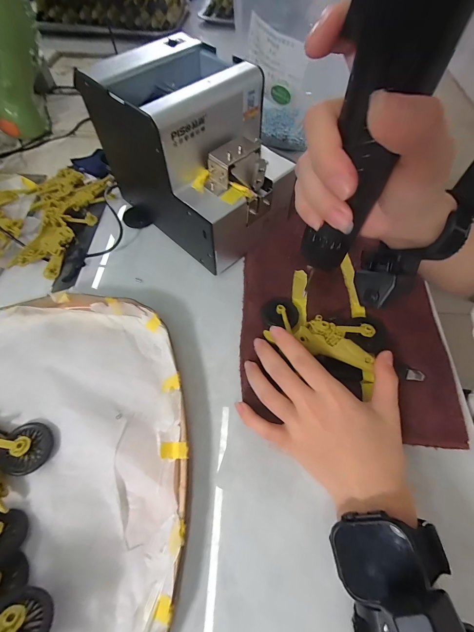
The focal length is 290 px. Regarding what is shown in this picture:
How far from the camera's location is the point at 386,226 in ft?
0.630

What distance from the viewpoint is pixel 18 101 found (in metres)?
0.414

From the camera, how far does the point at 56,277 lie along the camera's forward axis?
0.325m

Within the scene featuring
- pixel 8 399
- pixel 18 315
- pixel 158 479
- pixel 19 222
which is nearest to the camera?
pixel 158 479

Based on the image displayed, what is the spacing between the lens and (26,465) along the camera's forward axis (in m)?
0.229

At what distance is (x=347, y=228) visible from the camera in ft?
0.538

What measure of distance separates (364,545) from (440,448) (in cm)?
12.1

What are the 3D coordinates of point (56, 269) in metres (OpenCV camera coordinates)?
(-0.206, -0.053, 0.327)

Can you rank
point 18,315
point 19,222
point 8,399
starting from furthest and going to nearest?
point 19,222 > point 18,315 > point 8,399

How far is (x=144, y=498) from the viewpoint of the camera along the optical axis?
0.223 meters

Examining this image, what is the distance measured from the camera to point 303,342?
10.27 inches

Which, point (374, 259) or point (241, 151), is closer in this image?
point (374, 259)

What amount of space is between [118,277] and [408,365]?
0.318m

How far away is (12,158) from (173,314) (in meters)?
0.392

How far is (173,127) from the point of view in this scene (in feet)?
0.766

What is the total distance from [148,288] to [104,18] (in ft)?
2.269

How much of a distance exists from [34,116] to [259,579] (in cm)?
64.0

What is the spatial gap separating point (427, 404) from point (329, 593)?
0.163 m

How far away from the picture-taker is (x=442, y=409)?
249mm

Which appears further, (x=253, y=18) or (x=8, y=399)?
(x=253, y=18)

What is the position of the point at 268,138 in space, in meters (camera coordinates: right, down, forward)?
(0.049, -0.271, 0.436)

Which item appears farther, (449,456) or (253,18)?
(253,18)

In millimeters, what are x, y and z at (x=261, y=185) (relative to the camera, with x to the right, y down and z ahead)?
(24, -131, 288)
